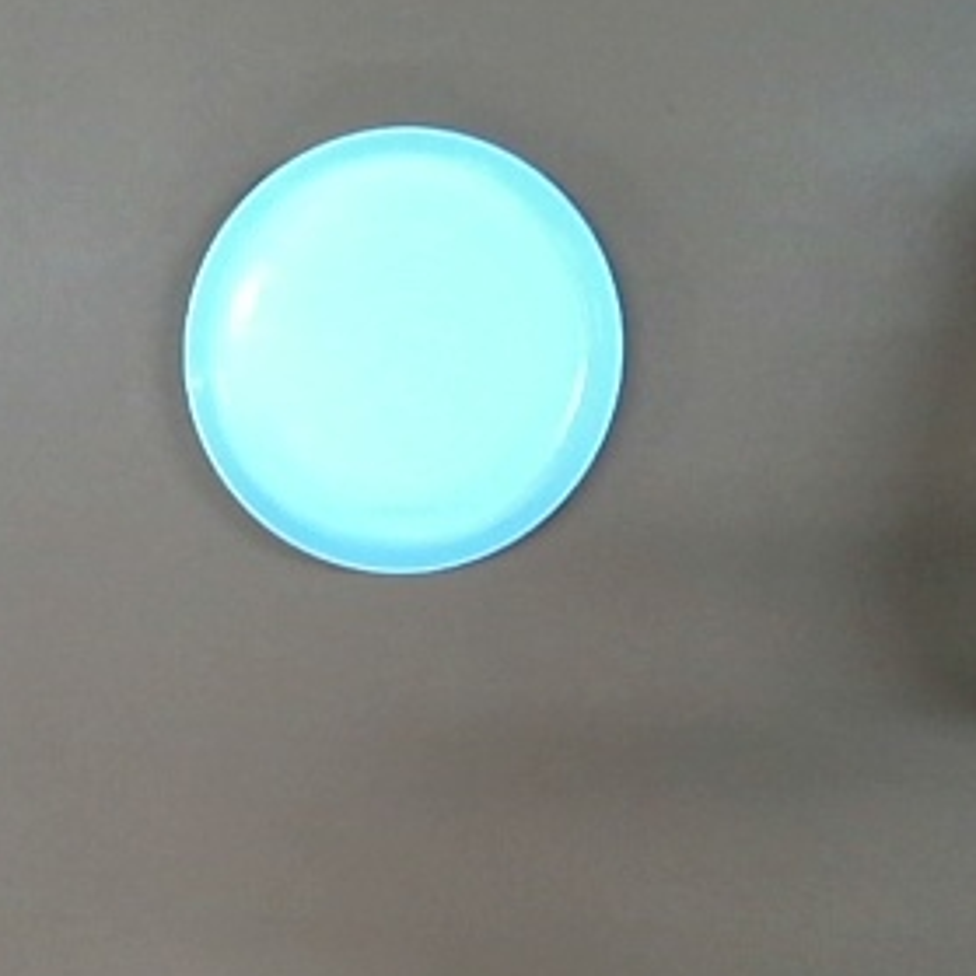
Query: teleop here, will the light blue plate fit between the pads at 30 centimetres open? (Y/N)
Result: Y
Query: From the camera, how far is the light blue plate? No need to be exact.
Result: about 58 centimetres
